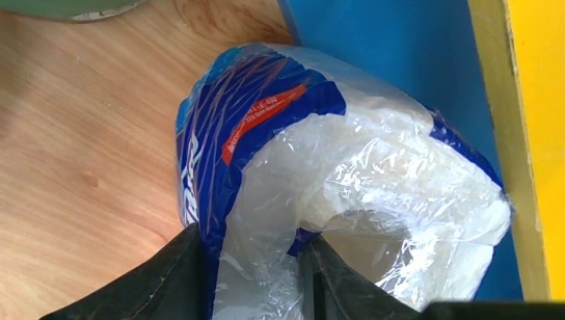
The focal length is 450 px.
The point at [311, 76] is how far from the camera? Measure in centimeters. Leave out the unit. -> 13.0
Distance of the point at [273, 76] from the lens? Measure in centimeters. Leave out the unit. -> 13.8
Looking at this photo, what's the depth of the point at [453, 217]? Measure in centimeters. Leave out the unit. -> 14.0
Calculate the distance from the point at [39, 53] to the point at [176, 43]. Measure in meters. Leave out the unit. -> 0.061
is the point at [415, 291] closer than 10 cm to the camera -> No
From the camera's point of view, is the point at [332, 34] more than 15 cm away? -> Yes
